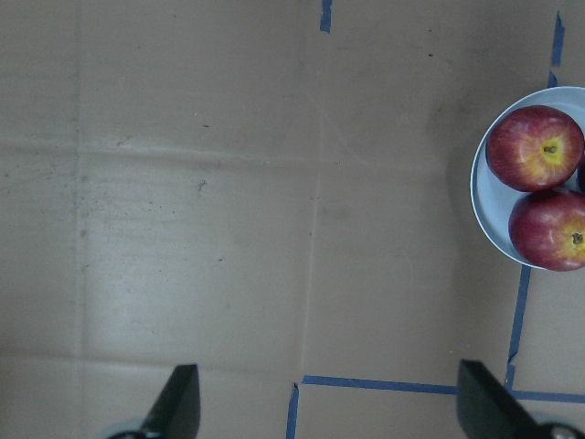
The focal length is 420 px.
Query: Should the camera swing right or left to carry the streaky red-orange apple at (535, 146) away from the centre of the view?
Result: left
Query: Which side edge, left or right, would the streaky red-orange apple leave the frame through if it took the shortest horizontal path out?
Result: right
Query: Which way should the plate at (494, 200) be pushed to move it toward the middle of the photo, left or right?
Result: left
